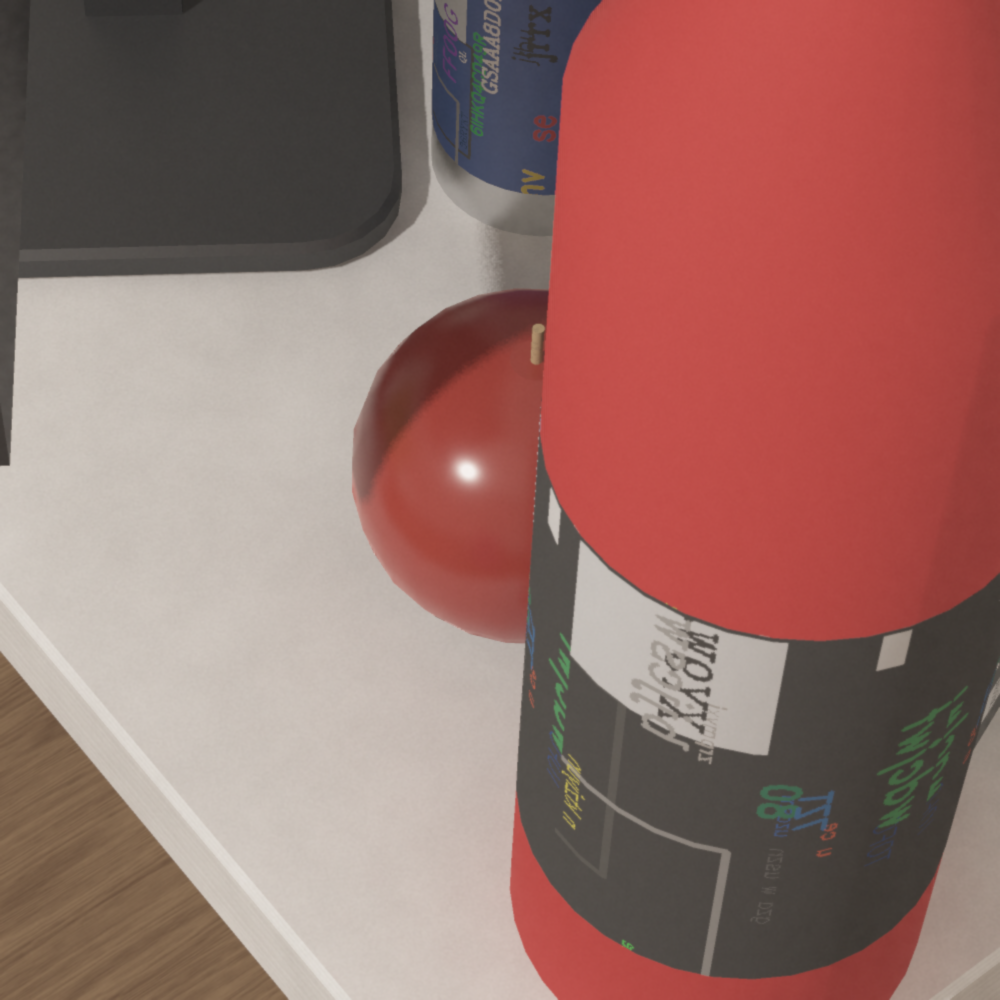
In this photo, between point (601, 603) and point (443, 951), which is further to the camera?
point (443, 951)

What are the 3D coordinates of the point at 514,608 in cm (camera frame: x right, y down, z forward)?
(0.3, 2.3, 64.5)

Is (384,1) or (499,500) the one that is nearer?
(499,500)

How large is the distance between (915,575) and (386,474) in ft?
0.597

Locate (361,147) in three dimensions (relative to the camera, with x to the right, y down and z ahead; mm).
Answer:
(-35, -88, 762)

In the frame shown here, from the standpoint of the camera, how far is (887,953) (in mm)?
606

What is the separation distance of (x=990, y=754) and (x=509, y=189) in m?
0.186

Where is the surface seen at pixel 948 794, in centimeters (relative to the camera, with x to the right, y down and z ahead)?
(8.4, 5.5, 56.9)

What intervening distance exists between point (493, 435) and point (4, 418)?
0.382 ft

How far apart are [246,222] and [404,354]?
4.18 inches

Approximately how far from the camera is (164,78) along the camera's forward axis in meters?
0.774

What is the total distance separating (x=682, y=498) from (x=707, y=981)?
14.7 cm

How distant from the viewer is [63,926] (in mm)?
1373

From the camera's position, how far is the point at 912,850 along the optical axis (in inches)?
22.52

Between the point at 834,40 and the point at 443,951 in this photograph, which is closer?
the point at 834,40

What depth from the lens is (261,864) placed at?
2.123 feet

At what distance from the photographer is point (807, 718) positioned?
1.692 ft

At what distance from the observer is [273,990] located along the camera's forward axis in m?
1.357

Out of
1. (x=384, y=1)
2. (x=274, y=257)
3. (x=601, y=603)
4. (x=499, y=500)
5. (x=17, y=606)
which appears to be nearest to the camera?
(x=601, y=603)

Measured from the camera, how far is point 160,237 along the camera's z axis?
74.1 centimetres

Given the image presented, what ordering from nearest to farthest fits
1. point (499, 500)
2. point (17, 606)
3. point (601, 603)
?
point (601, 603)
point (499, 500)
point (17, 606)

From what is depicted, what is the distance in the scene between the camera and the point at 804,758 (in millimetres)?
526

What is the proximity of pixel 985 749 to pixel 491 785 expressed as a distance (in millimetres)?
110
